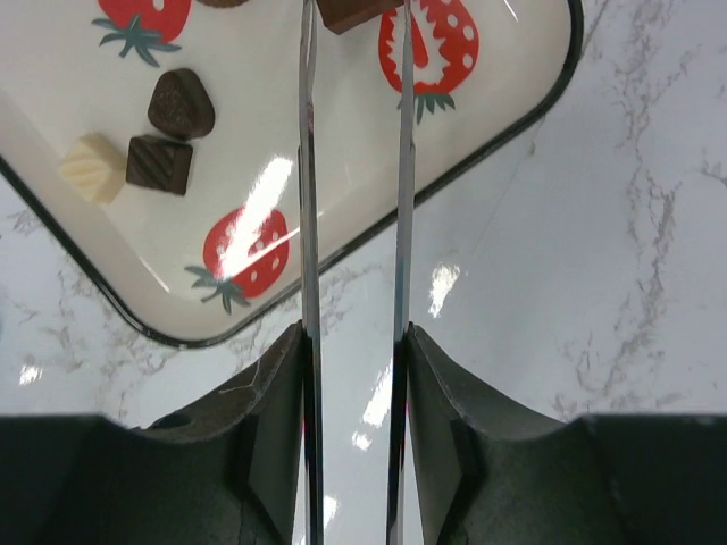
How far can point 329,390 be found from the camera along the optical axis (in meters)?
0.254

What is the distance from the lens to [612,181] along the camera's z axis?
217 millimetres

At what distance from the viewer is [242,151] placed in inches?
8.78

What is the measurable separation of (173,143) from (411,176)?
119 millimetres

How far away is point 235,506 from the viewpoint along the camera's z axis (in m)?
0.063

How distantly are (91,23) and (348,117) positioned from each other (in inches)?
5.25

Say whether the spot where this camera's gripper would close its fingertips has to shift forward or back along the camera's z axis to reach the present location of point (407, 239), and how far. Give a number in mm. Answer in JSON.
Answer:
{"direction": "forward", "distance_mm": 78}

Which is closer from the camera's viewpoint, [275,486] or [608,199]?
[275,486]

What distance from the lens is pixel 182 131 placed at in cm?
21.1

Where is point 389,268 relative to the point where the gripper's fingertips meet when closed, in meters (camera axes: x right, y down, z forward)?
(0.016, -0.023, 0.086)

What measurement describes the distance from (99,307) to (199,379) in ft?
0.230

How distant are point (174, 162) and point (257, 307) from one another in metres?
0.081

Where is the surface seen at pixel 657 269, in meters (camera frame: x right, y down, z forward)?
(0.151, -0.002, 0.225)

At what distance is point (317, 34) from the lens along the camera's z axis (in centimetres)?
20.7

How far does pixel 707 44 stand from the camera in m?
0.201

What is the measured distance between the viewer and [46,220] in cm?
22.4

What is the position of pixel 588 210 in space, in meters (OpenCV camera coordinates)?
(0.114, -0.031, 0.221)

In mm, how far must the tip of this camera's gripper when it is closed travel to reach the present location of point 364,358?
102

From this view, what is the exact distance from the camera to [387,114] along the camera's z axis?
21.4cm

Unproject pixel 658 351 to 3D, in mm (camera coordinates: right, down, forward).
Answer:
(159, 42, 235)

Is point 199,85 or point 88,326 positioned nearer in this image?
point 199,85

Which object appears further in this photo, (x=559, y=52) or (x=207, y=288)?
(x=207, y=288)

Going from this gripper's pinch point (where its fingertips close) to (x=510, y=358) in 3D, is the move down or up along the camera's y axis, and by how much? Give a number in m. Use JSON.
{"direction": "down", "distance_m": 0.026}

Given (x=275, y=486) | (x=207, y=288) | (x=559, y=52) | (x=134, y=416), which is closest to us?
(x=275, y=486)

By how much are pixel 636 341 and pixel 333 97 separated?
202mm

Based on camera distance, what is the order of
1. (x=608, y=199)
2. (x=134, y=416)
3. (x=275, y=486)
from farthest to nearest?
(x=134, y=416)
(x=608, y=199)
(x=275, y=486)

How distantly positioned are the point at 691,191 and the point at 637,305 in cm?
6.2
